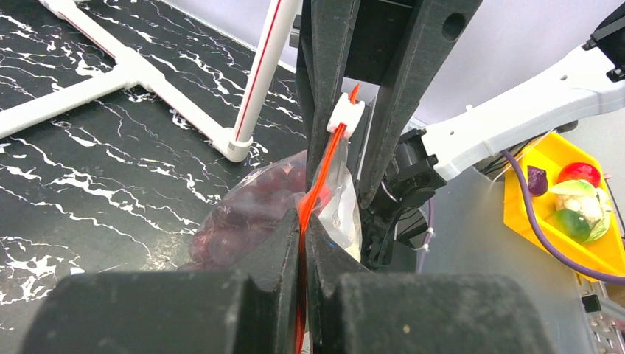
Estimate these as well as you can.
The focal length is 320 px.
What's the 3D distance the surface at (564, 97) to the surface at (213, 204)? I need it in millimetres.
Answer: Best guess: 421mm.
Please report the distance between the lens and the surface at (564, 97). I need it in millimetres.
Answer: 327mm or so.
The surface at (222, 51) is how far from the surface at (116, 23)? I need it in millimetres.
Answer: My estimate is 176mm.
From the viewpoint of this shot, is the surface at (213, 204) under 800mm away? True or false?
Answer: True
